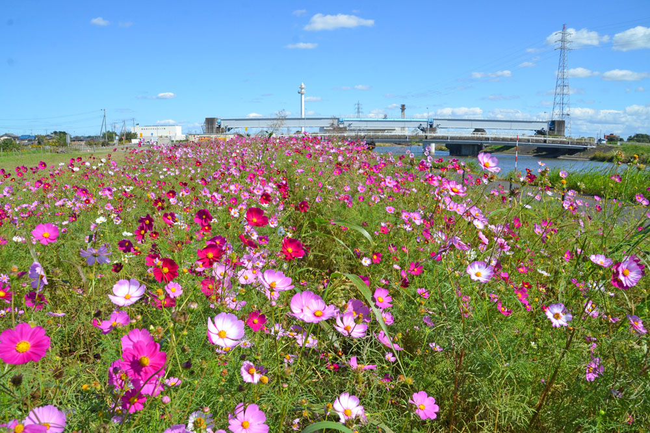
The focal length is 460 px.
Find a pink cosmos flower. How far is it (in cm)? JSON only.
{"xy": [143, 360], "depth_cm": 78.3}
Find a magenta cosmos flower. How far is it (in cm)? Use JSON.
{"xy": [311, 307], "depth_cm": 85.1}
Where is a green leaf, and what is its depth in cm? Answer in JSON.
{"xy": [374, 310], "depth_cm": 83.4}
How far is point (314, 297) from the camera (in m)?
0.852
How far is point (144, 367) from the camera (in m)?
0.784
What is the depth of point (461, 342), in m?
0.958
